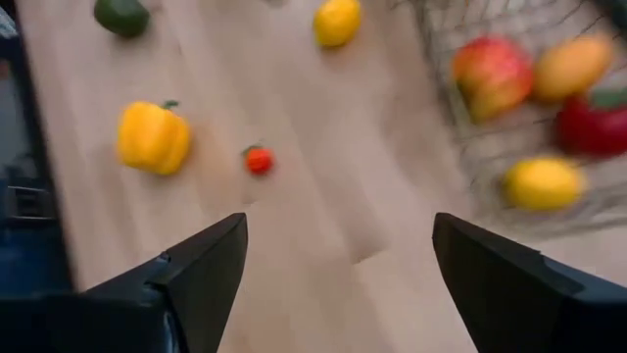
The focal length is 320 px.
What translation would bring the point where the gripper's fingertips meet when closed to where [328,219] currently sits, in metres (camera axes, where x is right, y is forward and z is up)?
(0.007, 0.261, -0.031)

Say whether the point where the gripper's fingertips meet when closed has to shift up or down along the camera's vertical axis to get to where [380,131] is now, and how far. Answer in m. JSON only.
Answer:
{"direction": "up", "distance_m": 0.071}

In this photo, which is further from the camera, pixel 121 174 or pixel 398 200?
pixel 121 174

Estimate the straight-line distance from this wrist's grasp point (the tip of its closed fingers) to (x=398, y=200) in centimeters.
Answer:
26.8

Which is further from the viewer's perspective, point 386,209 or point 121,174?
point 121,174

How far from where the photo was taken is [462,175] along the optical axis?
1.171ft

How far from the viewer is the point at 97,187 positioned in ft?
1.398

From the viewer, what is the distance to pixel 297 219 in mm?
376

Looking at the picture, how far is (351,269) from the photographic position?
13.97 inches

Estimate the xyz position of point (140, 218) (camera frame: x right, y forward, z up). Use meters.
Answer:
(-0.221, 0.406, -0.054)

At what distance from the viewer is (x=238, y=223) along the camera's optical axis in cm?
9.6

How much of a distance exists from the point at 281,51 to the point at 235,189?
0.637 ft

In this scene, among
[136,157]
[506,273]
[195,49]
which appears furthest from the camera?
[195,49]

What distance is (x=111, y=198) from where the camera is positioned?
41.9 cm

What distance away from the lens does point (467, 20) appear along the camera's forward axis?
0.394 meters

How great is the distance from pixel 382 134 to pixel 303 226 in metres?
0.144

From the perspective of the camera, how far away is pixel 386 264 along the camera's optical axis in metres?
0.350

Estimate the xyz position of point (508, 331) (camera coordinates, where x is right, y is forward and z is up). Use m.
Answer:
(0.047, 0.076, -0.037)

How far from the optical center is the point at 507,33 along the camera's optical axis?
383 mm

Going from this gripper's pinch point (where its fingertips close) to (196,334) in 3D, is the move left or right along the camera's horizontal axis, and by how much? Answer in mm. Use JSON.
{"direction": "left", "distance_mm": 37}

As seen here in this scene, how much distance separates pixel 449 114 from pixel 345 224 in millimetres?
177

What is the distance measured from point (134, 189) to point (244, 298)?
204 mm

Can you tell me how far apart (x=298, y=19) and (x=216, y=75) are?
0.137 metres

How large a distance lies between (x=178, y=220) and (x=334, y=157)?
209 mm

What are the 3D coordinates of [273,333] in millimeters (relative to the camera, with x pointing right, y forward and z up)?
(-44, 353, -175)

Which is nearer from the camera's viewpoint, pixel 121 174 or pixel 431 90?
pixel 431 90

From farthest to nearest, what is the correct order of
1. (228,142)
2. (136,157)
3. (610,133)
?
(228,142)
(136,157)
(610,133)
